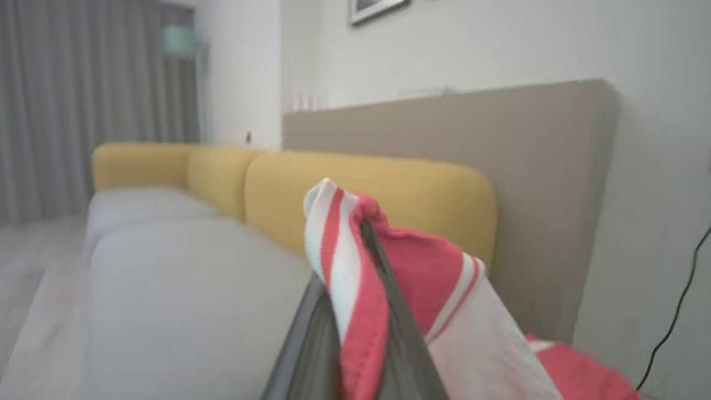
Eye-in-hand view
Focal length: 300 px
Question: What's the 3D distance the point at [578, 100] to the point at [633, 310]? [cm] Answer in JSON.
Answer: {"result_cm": 60.5}

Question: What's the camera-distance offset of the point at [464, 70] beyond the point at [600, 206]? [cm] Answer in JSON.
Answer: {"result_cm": 29.9}

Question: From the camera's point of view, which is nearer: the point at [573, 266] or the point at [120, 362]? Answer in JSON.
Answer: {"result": "point at [120, 362]"}

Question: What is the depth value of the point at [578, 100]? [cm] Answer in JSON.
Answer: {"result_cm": 69.6}

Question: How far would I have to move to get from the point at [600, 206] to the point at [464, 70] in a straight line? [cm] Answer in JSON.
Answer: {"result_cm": 65.9}

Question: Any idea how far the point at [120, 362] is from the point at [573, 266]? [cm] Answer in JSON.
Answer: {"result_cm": 100.3}

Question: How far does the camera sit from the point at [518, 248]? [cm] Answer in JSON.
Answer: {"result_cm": 80.4}

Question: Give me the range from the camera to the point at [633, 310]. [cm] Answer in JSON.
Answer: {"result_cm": 79.2}

